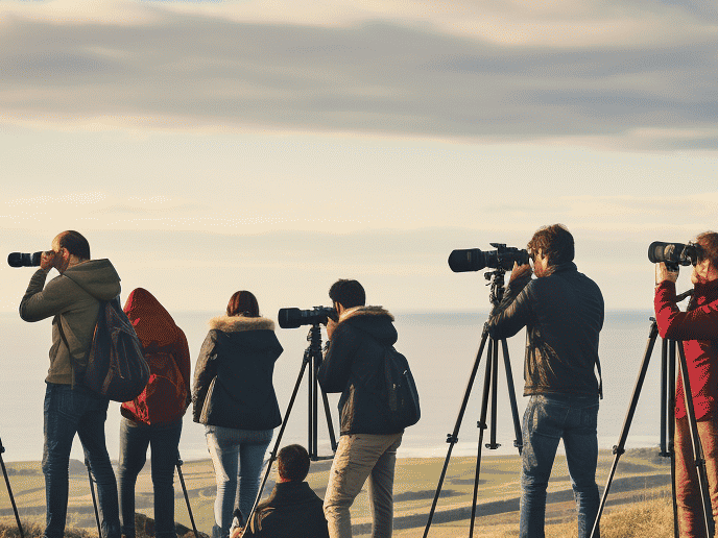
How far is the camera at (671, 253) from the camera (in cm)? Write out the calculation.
Edges: (647, 254), (701, 256)
Actual span ≈ 32.5 cm
Span in pixels = √((701 − 647)² + (256 − 254)²) = 54 px
Focal length ≈ 1010 px
Depth = focal length × actual span / span in pixels = 1010 × 32.5 / 54 = 607.9 cm
